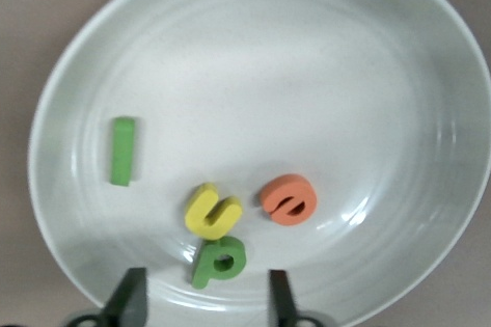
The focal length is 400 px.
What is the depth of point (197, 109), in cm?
17.4
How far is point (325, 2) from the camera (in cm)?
15.7
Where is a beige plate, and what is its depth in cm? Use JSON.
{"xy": [421, 50], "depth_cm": 16.5}
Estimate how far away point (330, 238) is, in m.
0.21
